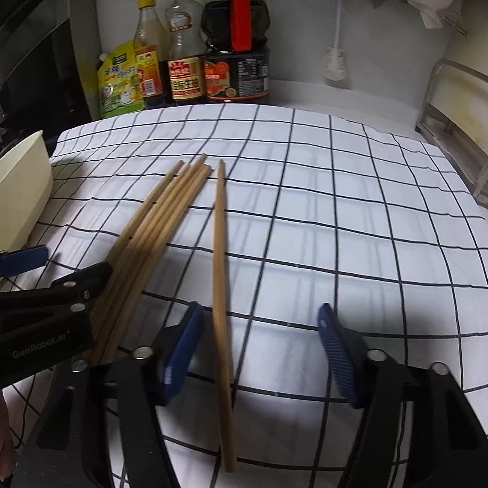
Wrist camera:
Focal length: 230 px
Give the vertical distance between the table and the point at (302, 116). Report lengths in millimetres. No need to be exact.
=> 17
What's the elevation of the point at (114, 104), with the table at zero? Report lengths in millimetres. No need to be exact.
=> 28
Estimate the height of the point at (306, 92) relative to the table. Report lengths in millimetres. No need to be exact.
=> 17
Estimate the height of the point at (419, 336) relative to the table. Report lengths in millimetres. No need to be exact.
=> 0
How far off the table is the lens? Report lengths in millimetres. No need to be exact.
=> 121
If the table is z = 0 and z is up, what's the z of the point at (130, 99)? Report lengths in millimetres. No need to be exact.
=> 28
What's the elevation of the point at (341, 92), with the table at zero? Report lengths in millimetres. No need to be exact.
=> 28
